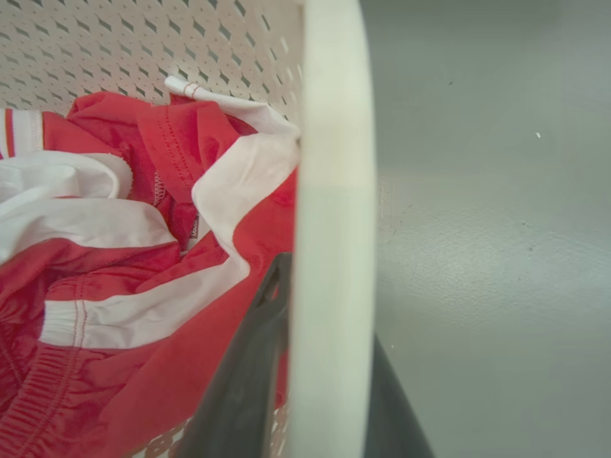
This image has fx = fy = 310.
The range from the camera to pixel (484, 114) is 19.5cm.
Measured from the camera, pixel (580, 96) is 18.6cm away.
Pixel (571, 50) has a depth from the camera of 19.2cm.
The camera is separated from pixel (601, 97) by 18.4cm.
